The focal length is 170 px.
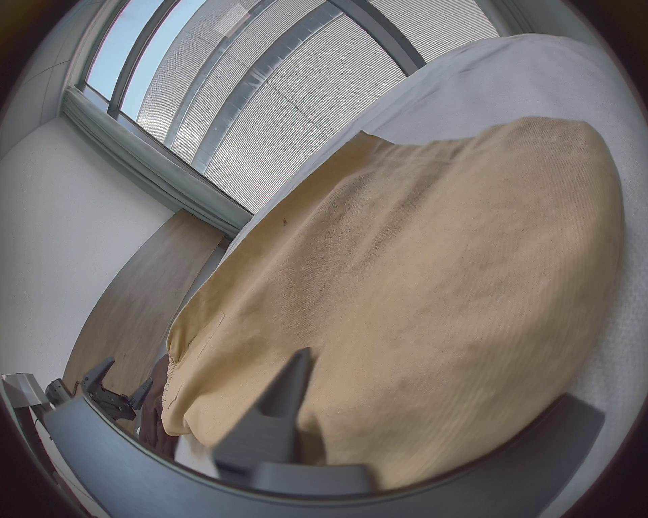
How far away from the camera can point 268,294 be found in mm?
103

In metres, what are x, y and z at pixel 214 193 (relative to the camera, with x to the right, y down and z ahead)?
(-0.720, -0.435, 1.006)

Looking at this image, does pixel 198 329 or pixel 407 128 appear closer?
pixel 407 128

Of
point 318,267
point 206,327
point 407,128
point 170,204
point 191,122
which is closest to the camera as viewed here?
point 318,267

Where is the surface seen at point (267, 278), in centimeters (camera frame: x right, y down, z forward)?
(-3.7, 1.3, 11.1)

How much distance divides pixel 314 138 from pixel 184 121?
88.2cm

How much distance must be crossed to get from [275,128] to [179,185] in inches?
28.07

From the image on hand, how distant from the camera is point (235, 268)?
206 mm

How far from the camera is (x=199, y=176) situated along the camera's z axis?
991 millimetres

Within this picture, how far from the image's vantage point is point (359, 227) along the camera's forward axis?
0.101 m

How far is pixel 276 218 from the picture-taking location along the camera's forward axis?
0.632 feet

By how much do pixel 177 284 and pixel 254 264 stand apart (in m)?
0.960

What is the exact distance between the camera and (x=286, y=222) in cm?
18.9

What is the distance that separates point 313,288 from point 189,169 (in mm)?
1402

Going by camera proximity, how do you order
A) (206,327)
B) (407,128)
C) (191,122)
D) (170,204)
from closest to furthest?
(407,128)
(206,327)
(191,122)
(170,204)

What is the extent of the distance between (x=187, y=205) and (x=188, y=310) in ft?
3.798

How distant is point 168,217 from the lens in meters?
0.993

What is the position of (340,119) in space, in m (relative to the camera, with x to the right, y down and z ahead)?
(0.098, -0.779, 0.819)

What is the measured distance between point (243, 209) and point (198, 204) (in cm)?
32.0

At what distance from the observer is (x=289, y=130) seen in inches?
33.53

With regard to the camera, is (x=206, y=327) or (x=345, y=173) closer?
(x=345, y=173)

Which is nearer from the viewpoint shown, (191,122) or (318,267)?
(318,267)

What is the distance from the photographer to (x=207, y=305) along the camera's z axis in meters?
0.215
